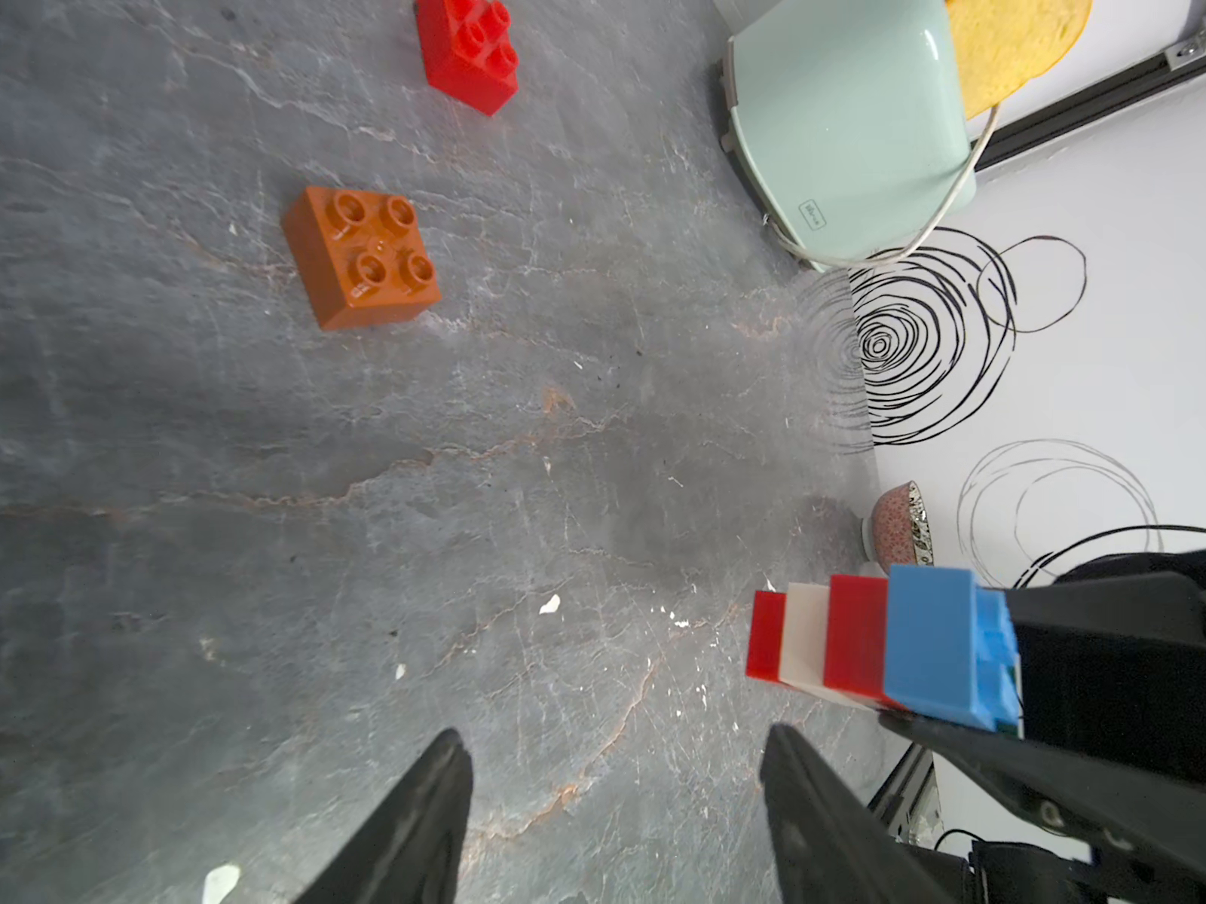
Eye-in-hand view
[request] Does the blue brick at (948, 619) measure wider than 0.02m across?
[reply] Yes.
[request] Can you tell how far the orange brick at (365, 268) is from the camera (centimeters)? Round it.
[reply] 15cm.
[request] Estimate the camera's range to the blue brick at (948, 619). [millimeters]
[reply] 124mm.
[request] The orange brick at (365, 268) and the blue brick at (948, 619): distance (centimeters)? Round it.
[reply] 18cm.
